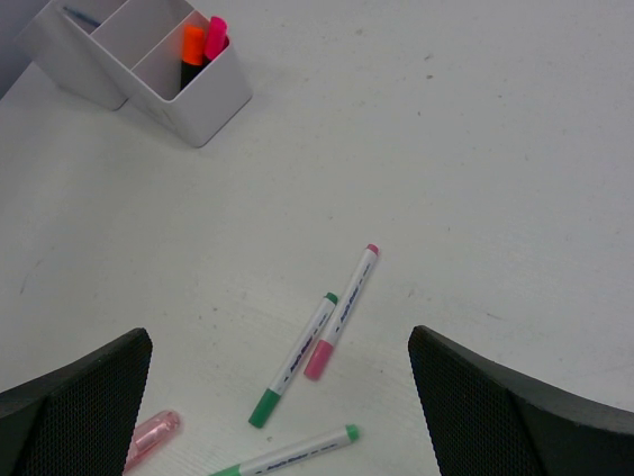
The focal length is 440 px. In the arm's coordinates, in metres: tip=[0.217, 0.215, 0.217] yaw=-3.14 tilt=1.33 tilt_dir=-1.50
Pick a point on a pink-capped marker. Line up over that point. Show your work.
Pink-capped marker: pixel (343, 312)
Going straight down, the gripper lands at: (361, 416)
Offset right in the image ≈ -0.008 m
Offset up in the image ≈ 0.081 m
Image right, in the arm's axes = (cos(yaw), sin(yaw)) = (cos(-3.14), sin(-3.14)) = (-1.000, -0.002)
Image up, in the arm's axes = (-sin(yaw), cos(yaw)) = (0.002, -1.000)
Move = offset right * image right + offset up * image up = -0.008 * (-1.000, -0.002) + 0.081 * (0.002, -1.000) = (0.008, -0.081) m
Goal = tip + move = (0.217, 0.215) + (0.008, -0.081) = (0.225, 0.134) m
Length of the move = sqrt(0.008^2 + (-0.081)^2) = 0.081 m
Already lined up (within 0.02 m)? 0.081 >= 0.02, so no
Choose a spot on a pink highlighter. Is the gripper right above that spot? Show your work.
Pink highlighter: pixel (155, 430)
Going straight down, the gripper lands at: (361, 416)
Offset right in the image ≈ -0.165 m
Offset up in the image ≈ -0.007 m
Image right, in the arm's axes = (cos(yaw), sin(yaw)) = (cos(-3.14), sin(-3.14)) = (-1.000, -0.002)
Image up, in the arm's axes = (-sin(yaw), cos(yaw)) = (0.002, -1.000)
Move = offset right * image right + offset up * image up = -0.165 * (-1.000, -0.002) + (-0.007) * (0.002, -1.000) = (0.165, 0.007) m
Goal = tip + move = (0.217, 0.215) + (0.165, 0.007) = (0.382, 0.222) m
Length of the move = sqrt(0.165^2 + 0.007^2) = 0.165 m
Lined up (within 0.02 m)? 0.165 >= 0.02, so no
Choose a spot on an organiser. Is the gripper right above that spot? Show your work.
Organiser: pixel (112, 62)
Going straight down, the gripper lands at: (361, 416)
Offset right in the image ≈ -0.206 m
Offset up in the image ≈ 0.331 m
Image right, in the arm's axes = (cos(yaw), sin(yaw)) = (cos(-3.14), sin(-3.14)) = (-1.000, -0.002)
Image up, in the arm's axes = (-sin(yaw), cos(yaw)) = (0.002, -1.000)
Move = offset right * image right + offset up * image up = -0.206 * (-1.000, -0.002) + 0.331 * (0.002, -1.000) = (0.207, -0.331) m
Goal = tip + move = (0.217, 0.215) + (0.207, -0.331) = (0.424, -0.116) m
Length of the move = sqrt(0.207^2 + (-0.331)^2) = 0.390 m
Lined up (within 0.02 m)? 0.390 >= 0.02, so no
